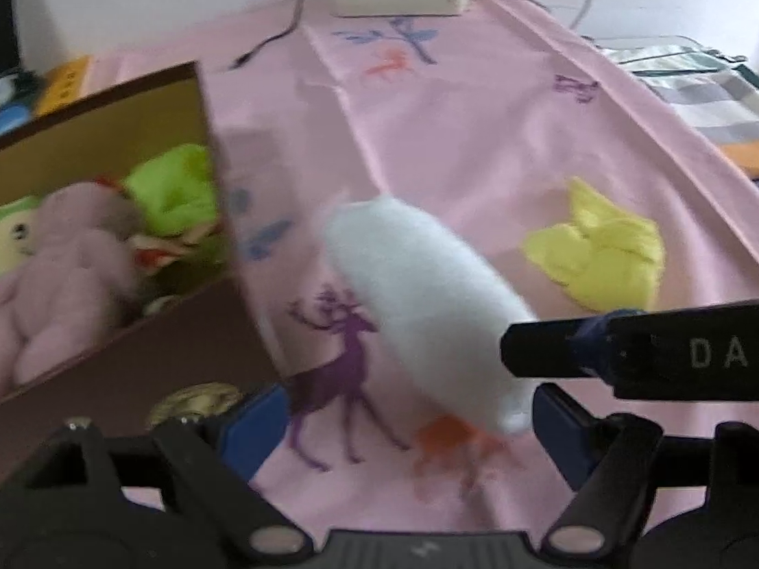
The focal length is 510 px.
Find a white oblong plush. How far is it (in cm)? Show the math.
Pixel: (427, 319)
Edges: (390, 355), (489, 264)
Apparent size = √((489 - 390)² + (355 - 264)²) = 134 px
True size ≈ 6.8 cm
Distance from the camera = focal length · true size / apparent size = 510 · 6.8 / 134 = 25.9 cm
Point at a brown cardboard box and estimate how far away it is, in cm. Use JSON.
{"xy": [221, 360], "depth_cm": 19.7}
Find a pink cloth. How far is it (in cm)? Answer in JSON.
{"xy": [483, 133], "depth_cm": 41.6}
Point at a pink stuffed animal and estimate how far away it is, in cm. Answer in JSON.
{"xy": [57, 277], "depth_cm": 19.7}
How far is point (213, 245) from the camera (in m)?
0.258
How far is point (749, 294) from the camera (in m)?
0.309
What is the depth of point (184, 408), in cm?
20.2
